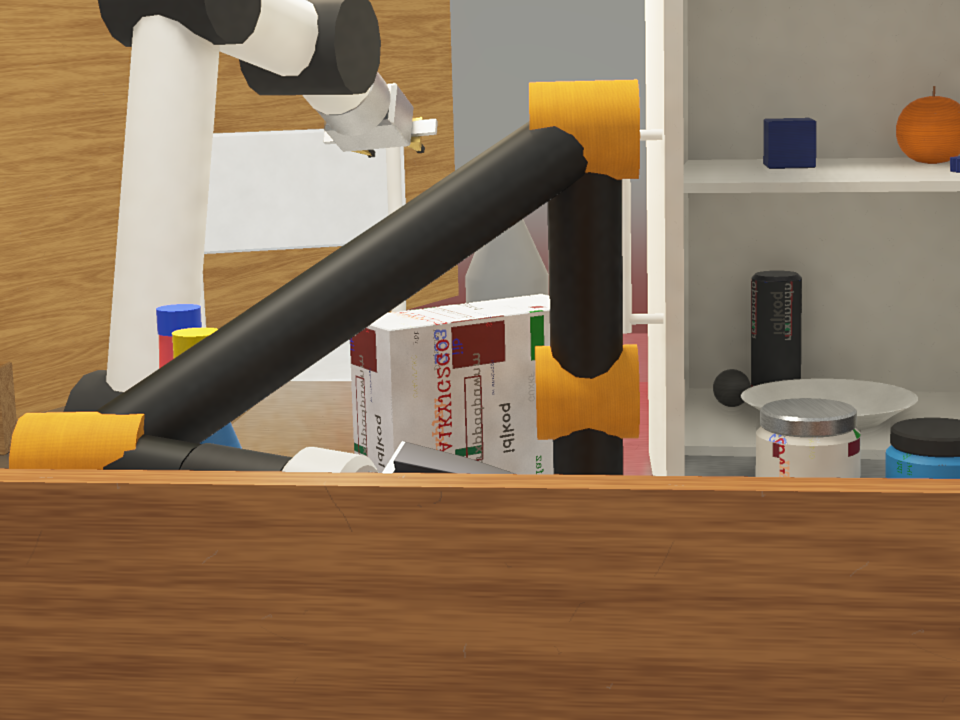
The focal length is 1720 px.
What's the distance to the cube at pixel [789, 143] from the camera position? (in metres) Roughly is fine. 1.7 m
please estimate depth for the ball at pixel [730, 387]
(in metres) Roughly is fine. 1.8 m
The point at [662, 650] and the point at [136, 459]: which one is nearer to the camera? the point at [662, 650]
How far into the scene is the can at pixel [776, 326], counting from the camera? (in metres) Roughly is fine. 1.8 m
